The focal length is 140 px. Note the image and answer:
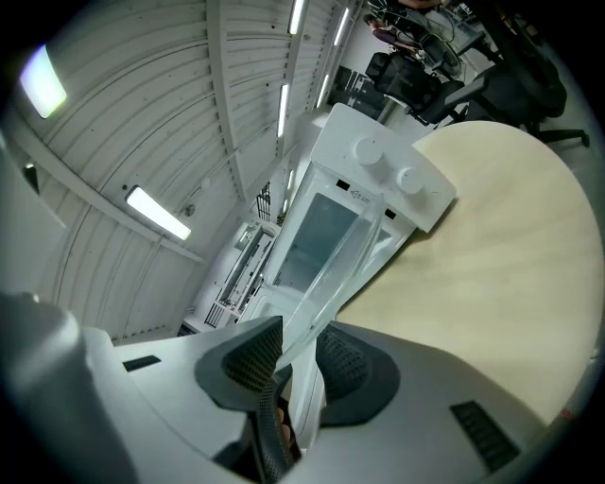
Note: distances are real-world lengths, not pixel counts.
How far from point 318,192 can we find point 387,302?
10.17 inches

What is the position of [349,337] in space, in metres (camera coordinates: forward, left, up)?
(0.074, -0.029, -0.053)

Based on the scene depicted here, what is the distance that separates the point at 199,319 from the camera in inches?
156.91

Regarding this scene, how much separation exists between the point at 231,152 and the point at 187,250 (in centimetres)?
206.1

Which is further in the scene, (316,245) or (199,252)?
(199,252)

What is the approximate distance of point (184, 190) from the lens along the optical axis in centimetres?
179.1

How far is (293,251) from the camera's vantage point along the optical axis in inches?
22.84

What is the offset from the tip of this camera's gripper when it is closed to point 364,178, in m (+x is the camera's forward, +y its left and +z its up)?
(0.088, -0.105, 0.159)

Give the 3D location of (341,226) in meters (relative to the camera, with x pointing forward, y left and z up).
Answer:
(0.539, -0.161, 0.083)

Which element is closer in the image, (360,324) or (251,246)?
(360,324)

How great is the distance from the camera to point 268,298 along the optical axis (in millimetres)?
373

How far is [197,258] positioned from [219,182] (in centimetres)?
163.6

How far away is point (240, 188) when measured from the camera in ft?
10.423

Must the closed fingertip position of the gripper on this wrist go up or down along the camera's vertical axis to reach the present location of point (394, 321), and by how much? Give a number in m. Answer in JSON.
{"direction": "down", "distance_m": 0.081}

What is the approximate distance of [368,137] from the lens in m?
0.157

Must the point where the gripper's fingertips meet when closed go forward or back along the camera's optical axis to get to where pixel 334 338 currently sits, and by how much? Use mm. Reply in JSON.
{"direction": "back", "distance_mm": 24}

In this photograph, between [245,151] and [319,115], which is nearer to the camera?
[245,151]

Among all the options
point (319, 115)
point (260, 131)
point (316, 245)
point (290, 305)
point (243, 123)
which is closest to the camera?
point (290, 305)

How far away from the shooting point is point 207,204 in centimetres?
249.2

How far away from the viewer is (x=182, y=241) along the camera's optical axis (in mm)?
2212

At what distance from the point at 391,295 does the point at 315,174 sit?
0.276 metres

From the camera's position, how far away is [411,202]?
19.1 centimetres

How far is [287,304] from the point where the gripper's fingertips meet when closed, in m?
0.297

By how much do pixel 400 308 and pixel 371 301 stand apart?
0.092 m

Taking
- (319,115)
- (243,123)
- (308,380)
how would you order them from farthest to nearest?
(319,115) → (243,123) → (308,380)

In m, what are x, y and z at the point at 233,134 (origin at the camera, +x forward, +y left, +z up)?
(1.884, 1.098, 1.878)

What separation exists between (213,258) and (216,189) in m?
1.585
